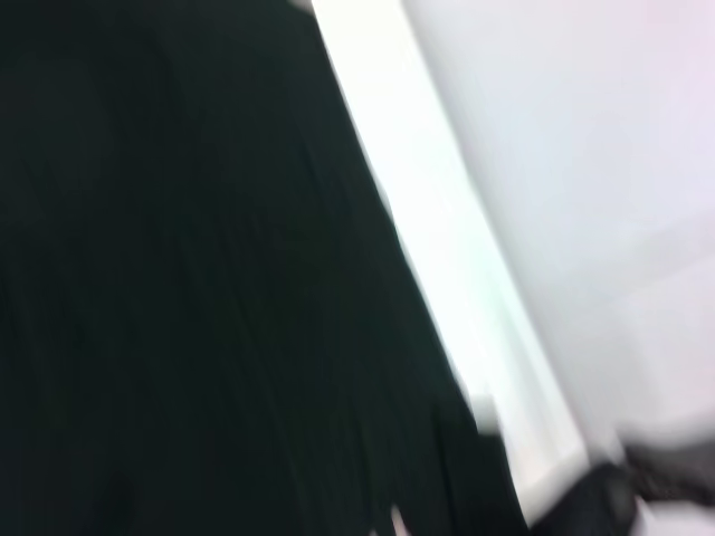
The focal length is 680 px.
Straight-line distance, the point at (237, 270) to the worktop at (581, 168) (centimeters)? It comes to 62.5 cm.
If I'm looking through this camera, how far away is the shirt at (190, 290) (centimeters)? 36.1 cm or so.
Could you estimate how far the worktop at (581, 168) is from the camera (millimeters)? It's roughly 891 mm from the lens.
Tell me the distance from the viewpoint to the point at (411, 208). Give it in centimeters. Close to 73.0 cm.
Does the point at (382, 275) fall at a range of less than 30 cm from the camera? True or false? False.
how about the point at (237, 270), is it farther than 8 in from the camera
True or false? True.
